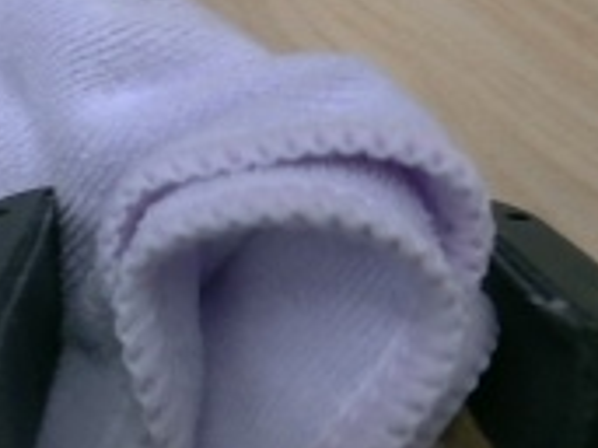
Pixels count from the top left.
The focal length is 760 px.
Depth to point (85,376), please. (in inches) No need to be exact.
about 4 in
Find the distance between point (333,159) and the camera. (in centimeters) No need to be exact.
about 8 cm
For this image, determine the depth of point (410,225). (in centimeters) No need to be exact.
about 8 cm
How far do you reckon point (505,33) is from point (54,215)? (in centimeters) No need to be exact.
about 8 cm
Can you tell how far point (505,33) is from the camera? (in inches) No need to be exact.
about 5 in
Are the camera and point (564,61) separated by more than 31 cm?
no
